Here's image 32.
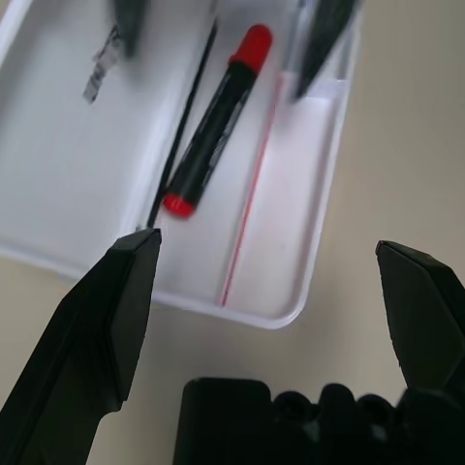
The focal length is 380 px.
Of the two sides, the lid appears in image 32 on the left.
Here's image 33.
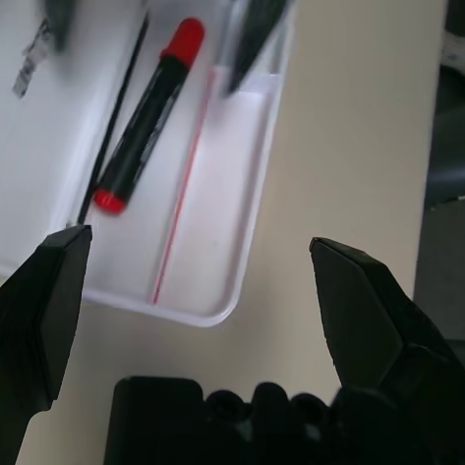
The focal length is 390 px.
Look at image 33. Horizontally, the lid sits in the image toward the left.
